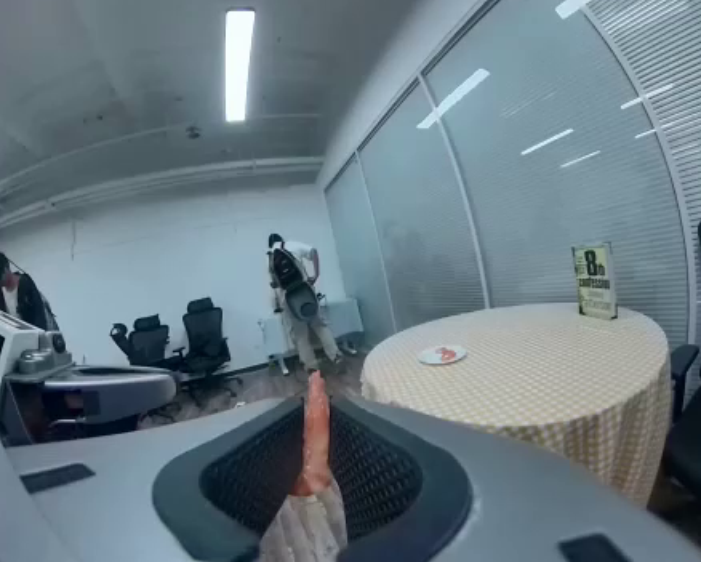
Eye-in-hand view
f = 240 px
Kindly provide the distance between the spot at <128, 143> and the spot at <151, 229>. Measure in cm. around 124.9cm
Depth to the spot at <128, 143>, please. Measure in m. around 2.146m
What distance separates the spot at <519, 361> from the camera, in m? around 0.579m
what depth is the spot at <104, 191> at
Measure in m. around 2.024m
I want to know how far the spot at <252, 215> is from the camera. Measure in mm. around 3147mm
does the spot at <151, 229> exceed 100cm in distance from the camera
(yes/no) yes
